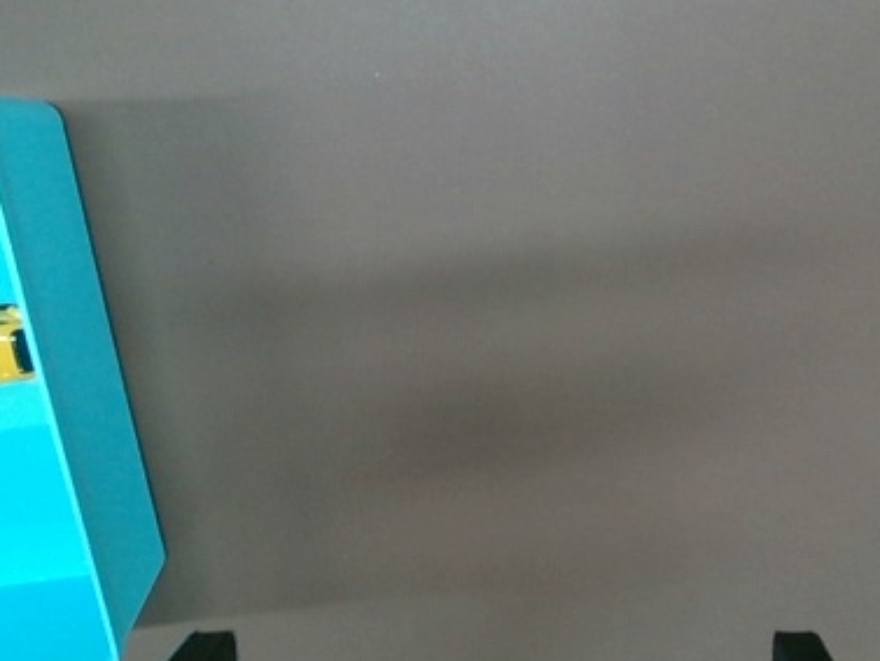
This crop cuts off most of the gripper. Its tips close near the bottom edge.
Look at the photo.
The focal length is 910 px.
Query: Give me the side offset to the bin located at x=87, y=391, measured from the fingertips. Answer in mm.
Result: 257 millimeters left.
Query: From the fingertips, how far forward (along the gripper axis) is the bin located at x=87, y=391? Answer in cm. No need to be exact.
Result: 34 centimeters or so.
